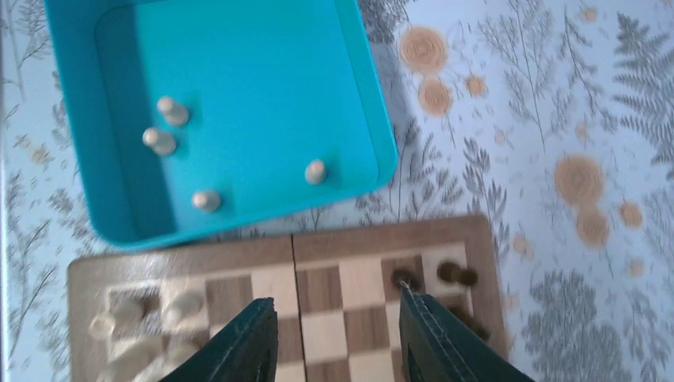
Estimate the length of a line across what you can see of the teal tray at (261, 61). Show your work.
Actual span ≈ 18.7 cm
Edges: (72, 130), (372, 66)
Span in pixels = sqrt((372 - 72)^2 + (130 - 66)^2) = 307 px
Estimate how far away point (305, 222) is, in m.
0.258
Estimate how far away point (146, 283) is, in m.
0.219
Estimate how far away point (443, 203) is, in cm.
27.2
